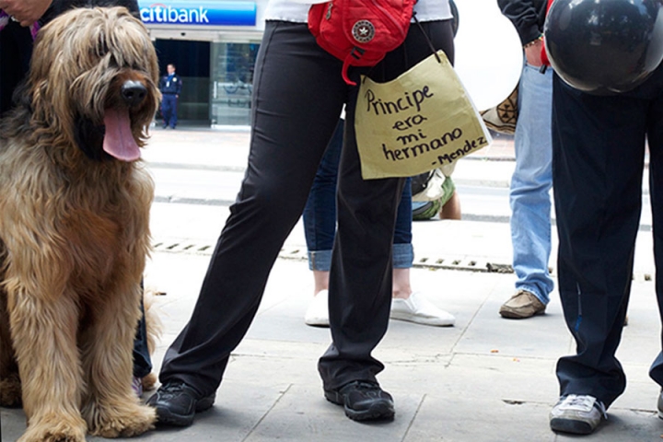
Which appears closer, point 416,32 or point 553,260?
point 416,32

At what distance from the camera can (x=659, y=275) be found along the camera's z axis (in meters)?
3.35

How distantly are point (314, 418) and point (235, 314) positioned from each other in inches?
18.0

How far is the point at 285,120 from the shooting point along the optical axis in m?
3.18

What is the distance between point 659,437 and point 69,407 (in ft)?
6.27

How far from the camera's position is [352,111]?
10.9 feet

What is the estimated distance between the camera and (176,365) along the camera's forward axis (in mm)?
3262

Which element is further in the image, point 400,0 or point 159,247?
point 159,247

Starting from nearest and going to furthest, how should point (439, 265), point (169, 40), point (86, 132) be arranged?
point (86, 132) < point (439, 265) < point (169, 40)

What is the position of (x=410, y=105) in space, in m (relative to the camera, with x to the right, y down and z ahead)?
(0.26, -0.38, 3.21)

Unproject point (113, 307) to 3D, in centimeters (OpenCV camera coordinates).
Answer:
(-72, 28, 319)

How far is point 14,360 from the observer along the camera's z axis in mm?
3393

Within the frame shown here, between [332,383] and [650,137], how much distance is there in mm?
1389

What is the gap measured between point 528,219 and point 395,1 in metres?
2.46

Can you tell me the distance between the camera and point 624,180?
3.28m

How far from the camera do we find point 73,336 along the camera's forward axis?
3102 millimetres

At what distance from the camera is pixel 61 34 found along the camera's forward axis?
292 centimetres

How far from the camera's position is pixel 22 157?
3023 millimetres

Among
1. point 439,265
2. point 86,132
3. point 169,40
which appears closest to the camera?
point 86,132

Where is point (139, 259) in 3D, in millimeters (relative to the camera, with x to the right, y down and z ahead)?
(-630, 125, 3186)

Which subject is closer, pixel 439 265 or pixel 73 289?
pixel 73 289

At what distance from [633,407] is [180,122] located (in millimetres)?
29376

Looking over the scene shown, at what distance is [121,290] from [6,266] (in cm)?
37
